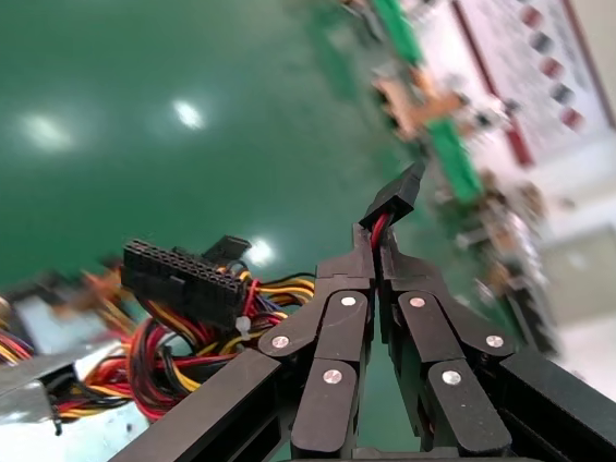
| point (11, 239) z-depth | 0.559 meters. |
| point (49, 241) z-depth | 0.596 meters. |
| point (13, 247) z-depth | 0.558 meters. |
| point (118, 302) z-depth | 0.633 meters. |
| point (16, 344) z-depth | 0.512 meters. |
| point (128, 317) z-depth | 0.636 meters. |
